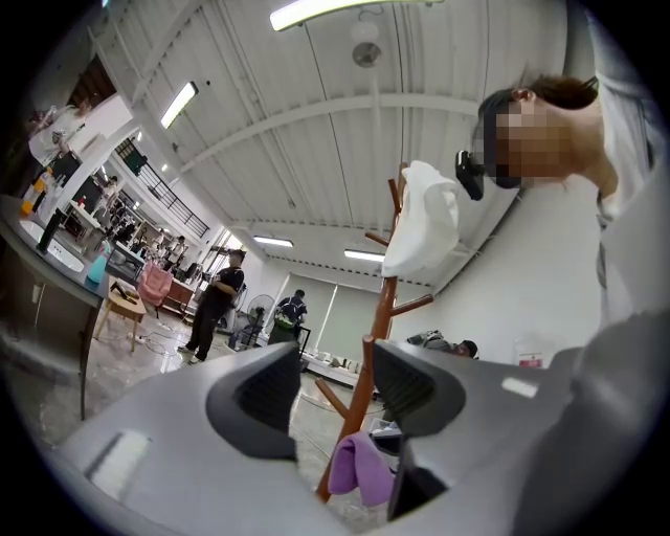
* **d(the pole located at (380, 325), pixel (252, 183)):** 3.1 m
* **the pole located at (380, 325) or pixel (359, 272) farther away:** pixel (359, 272)
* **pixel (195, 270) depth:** 5.2 m
